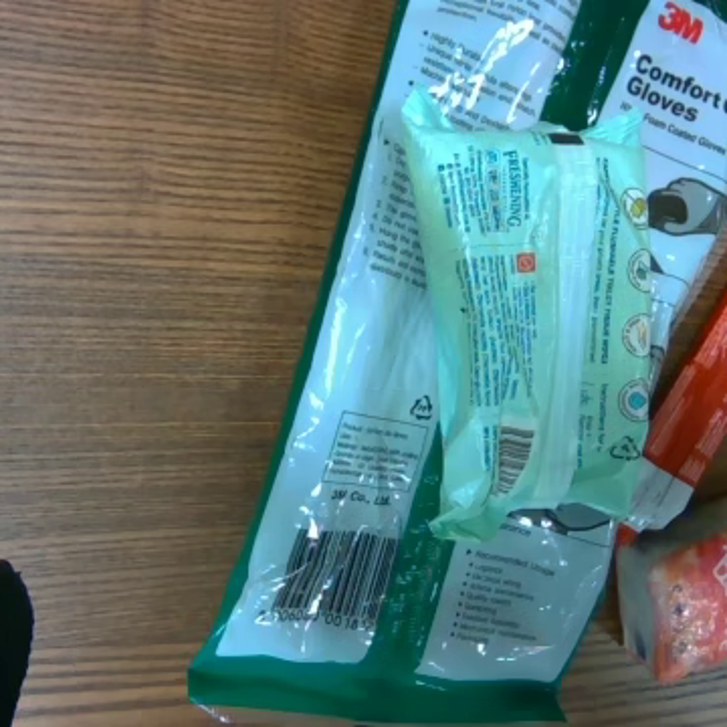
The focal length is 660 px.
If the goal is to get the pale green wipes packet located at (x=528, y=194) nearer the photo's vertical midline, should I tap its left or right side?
right

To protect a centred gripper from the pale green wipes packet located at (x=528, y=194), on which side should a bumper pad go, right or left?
right

